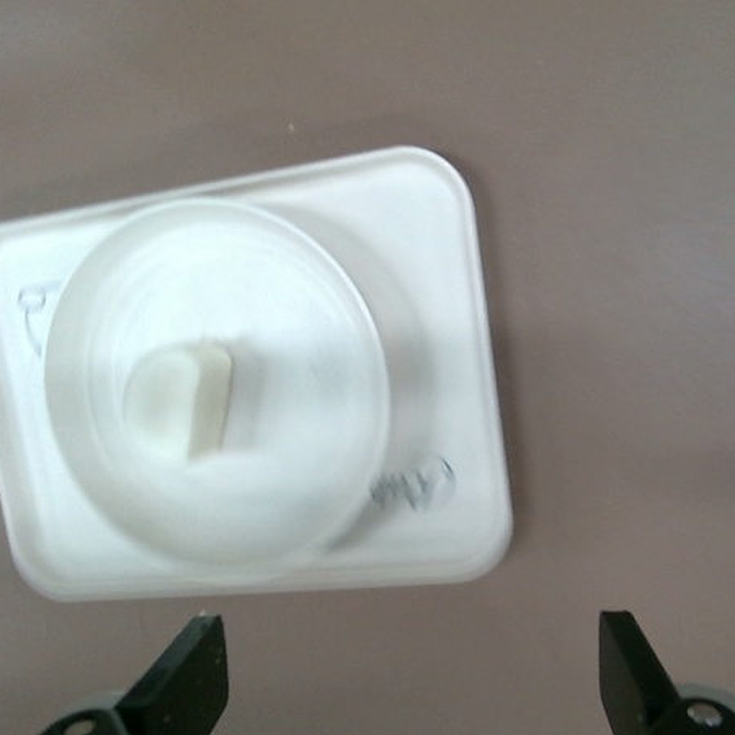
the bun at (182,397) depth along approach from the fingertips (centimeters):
15.6
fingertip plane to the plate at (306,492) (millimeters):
187
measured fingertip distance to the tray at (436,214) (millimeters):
211
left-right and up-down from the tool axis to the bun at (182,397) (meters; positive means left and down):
0.123, -0.041
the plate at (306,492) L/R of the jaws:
left
